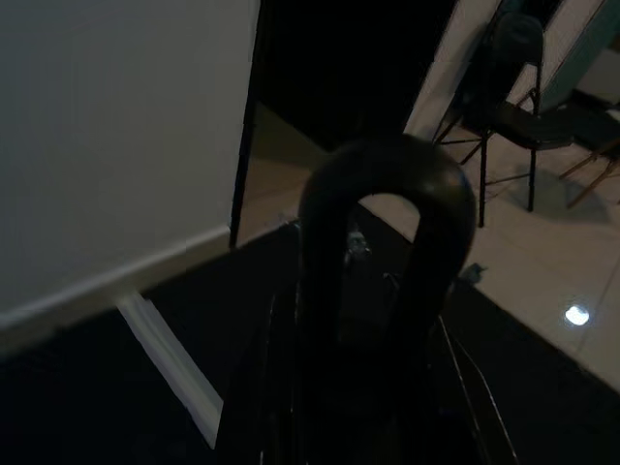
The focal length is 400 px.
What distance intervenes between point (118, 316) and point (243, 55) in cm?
75.7

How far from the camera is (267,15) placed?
89.0 cm

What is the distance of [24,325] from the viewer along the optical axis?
0.910 metres

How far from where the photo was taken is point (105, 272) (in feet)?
3.339

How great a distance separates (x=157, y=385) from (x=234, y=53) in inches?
31.75

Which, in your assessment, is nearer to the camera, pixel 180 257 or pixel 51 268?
pixel 51 268

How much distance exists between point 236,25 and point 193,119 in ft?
0.748

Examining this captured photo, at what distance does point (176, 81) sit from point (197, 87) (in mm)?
52

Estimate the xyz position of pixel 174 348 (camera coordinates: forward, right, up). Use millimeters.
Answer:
(1048, -363, -308)

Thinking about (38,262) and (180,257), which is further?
(180,257)

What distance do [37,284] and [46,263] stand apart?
6.0 centimetres

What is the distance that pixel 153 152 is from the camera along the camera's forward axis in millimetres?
897

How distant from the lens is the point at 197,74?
2.812 ft

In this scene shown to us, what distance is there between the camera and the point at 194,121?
92.7cm

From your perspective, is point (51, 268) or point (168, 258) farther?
point (168, 258)

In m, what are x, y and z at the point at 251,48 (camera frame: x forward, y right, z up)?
(0.921, -0.141, 0.427)

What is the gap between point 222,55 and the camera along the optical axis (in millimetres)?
876

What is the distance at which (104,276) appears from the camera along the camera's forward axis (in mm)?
1019

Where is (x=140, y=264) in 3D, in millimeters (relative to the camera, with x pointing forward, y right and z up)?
(1089, -471, -91)

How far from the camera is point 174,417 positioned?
917 millimetres

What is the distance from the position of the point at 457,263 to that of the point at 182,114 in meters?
0.915
